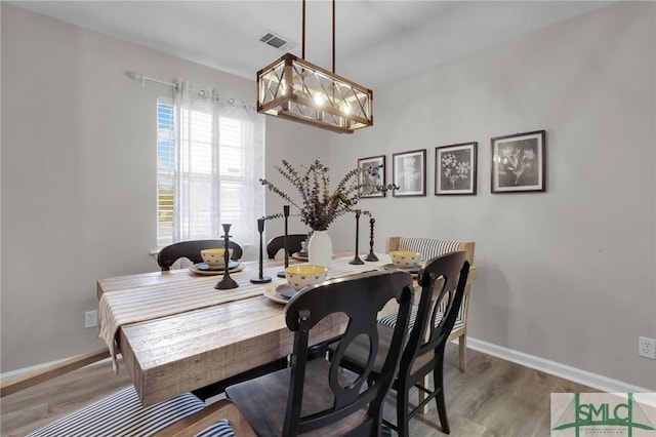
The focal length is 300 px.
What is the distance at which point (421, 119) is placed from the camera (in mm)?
2961

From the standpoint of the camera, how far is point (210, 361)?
82 centimetres

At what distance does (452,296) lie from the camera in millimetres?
1435

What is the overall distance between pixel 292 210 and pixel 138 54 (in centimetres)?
201

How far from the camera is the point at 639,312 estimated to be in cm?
187

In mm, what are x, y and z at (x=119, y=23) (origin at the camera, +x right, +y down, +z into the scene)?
(-1543, -1445, 2205)

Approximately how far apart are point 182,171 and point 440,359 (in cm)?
248

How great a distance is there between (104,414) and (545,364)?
2.69 metres

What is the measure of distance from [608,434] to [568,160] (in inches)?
65.8

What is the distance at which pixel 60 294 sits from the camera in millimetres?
2189

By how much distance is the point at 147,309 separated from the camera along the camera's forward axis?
1.13m

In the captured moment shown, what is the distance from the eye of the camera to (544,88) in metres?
2.23

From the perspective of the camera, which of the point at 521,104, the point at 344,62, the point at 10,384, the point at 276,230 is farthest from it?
the point at 276,230

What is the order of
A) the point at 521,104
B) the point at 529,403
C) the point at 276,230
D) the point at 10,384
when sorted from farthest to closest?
the point at 276,230
the point at 521,104
the point at 529,403
the point at 10,384

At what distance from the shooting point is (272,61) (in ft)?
9.18

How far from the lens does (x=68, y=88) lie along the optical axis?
7.18ft

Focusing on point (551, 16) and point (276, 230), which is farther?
point (276, 230)

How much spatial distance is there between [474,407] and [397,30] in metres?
2.66

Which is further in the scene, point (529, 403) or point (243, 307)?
point (529, 403)

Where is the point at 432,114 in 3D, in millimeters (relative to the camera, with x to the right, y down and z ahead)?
(1006, -1006, 2881)

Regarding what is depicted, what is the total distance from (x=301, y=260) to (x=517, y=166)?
182cm

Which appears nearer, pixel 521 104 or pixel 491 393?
pixel 491 393

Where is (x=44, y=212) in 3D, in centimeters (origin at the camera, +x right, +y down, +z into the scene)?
(-201, -4, 212)
